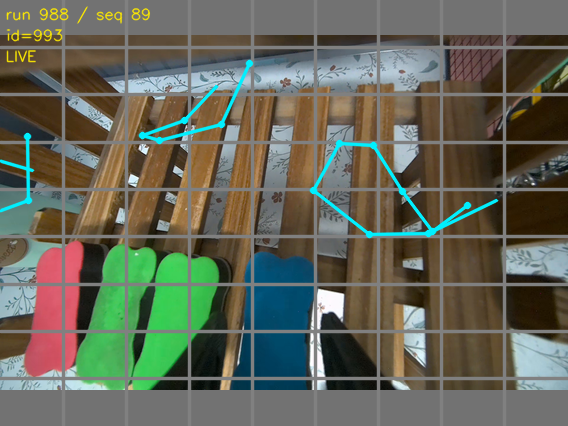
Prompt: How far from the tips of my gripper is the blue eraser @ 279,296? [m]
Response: 0.014 m

